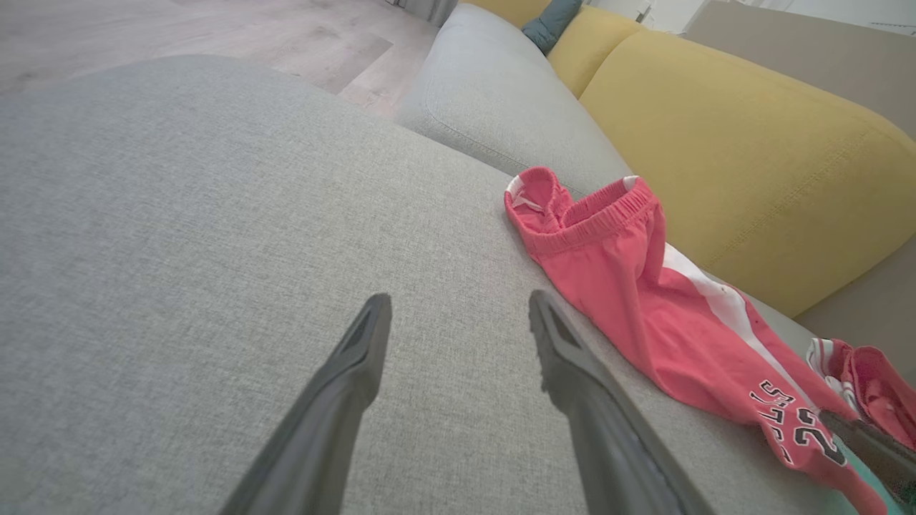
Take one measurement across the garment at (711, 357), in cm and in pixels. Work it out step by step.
Physical span ≈ 30.6 cm
Endpoints: (539, 167), (828, 485)
Span in the image = √((828 - 539)² + (485 - 167)²) = 430 px
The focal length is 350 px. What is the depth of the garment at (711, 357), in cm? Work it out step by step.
Distance from the camera = focal length × physical span / span in the image = 350 × 30.6 / 430 = 24.9 cm
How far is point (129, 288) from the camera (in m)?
0.14
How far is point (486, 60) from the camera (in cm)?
90.1
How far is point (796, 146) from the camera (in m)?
0.56
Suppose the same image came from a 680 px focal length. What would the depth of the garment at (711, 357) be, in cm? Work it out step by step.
Distance from the camera = focal length × physical span / span in the image = 680 × 30.6 / 430 = 48.4 cm
